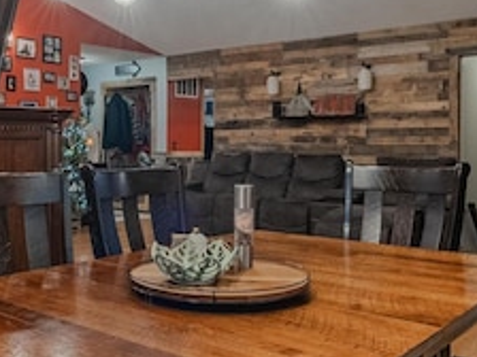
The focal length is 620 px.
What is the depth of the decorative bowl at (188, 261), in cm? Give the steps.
Opposite edges: (151, 256), (235, 256)
Real size ~ 19.6 cm
Size in pixels = 235 - 151 = 84 px
Depth = focal length * real size / size in pixels = 620 * 19.6 / 84 = 144.7 cm
